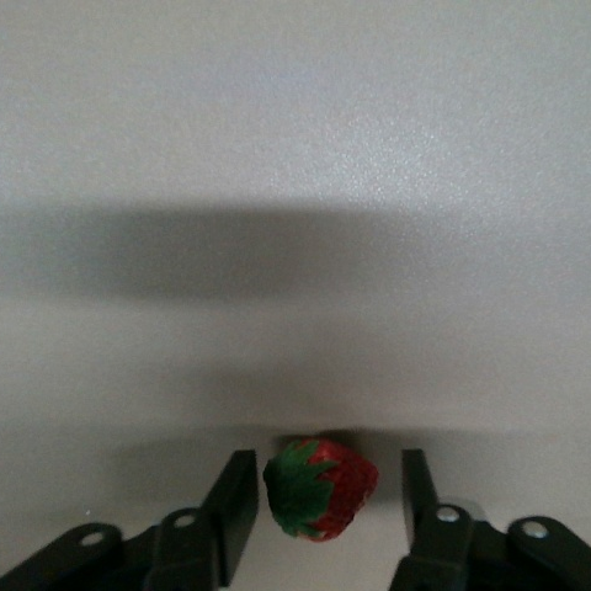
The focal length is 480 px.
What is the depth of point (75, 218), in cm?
15.1
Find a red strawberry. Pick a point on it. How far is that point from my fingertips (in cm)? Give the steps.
Where the fingertips would meet: at (330, 470), depth ~ 16.4 cm
Red strawberry: at (318, 480), depth ~ 14.9 cm
Ahead = object depth - fingertip depth = 14.9 - 16.4 = -1.5 cm
Right of the fingertips ~ -0.3 cm
Down from the fingertips ~ -0.2 cm
Distance = sqrt(ahead**2 + right**2 + down**2) = sqrt((-1.5)**2 + (-0.3)**2 + (-0.2)**2) = 1.5 cm
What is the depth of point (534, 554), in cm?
9.8
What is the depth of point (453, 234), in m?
0.16
